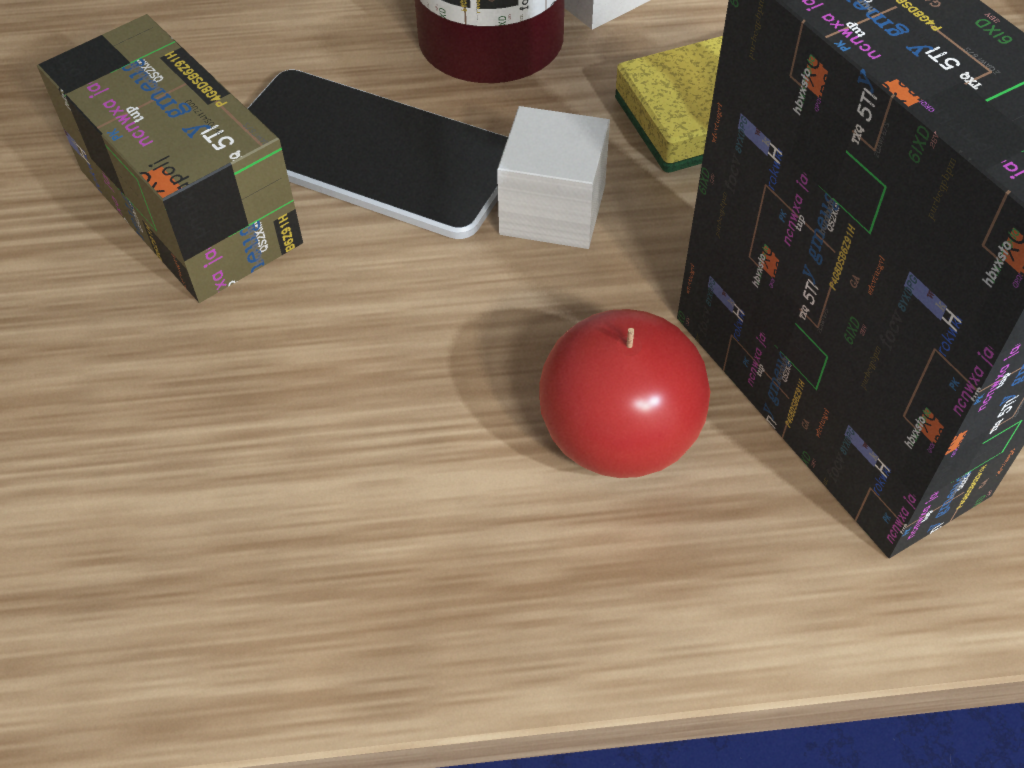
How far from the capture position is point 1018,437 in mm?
465

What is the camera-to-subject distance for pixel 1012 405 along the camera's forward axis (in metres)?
0.428

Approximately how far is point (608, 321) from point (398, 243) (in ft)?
0.523

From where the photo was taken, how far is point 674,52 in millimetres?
654

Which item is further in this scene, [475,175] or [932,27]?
[475,175]

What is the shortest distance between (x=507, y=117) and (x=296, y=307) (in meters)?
0.174

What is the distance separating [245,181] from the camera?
54.9cm

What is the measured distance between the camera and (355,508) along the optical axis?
513 mm

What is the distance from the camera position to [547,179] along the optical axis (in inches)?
22.31

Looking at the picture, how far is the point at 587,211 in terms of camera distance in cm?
57.8

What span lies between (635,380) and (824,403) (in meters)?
0.082

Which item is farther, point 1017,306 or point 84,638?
point 84,638

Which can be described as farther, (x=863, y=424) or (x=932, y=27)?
(x=863, y=424)

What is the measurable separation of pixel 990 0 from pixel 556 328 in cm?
37.4

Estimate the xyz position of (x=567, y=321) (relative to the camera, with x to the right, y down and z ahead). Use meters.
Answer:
(0.027, -0.031, 0.573)

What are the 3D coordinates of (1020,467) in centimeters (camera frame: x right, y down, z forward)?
(22.7, 3.7, 52.1)

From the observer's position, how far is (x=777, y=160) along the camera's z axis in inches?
17.32

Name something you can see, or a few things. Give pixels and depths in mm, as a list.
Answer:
- phone (383,153): 632 mm
- cube (552,176): 565 mm
